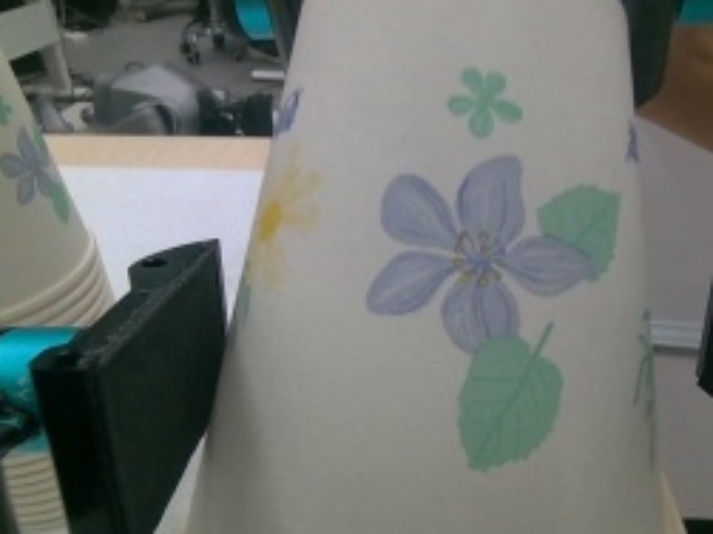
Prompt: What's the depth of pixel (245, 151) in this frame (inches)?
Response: 22.7

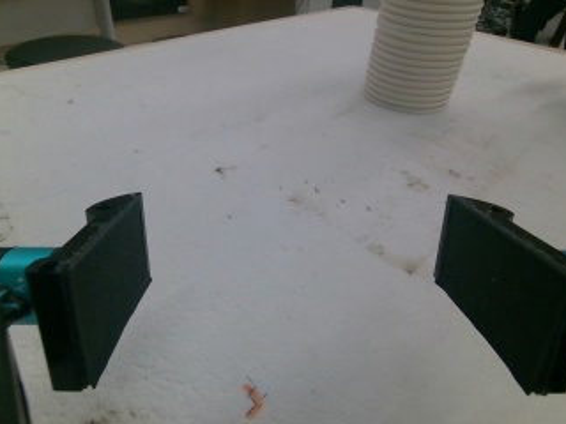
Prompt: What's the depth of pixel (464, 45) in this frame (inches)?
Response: 11.6

